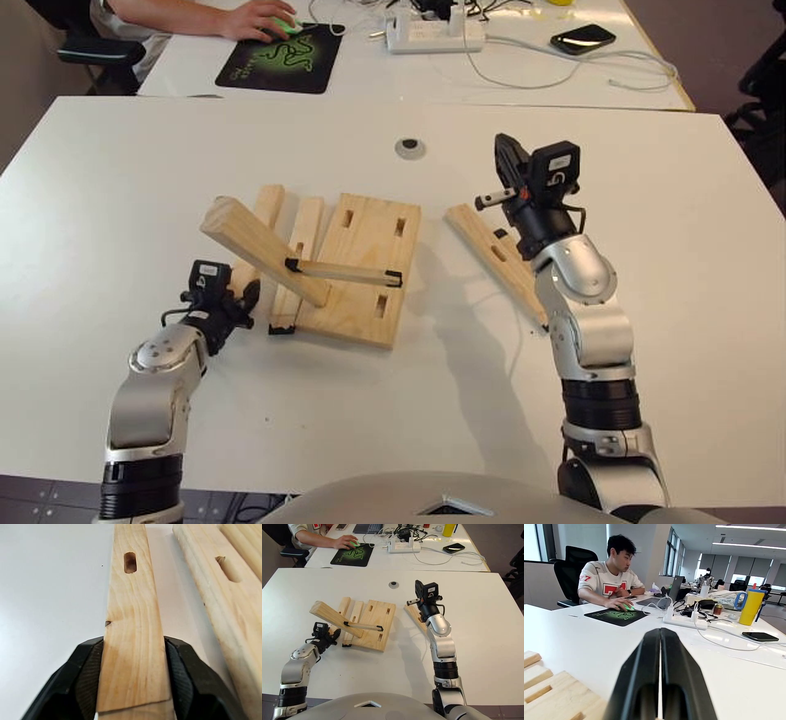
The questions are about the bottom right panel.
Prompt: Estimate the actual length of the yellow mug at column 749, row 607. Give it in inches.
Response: 7.9 inches.

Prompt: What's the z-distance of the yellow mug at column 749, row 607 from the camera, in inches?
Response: 27.4 inches.

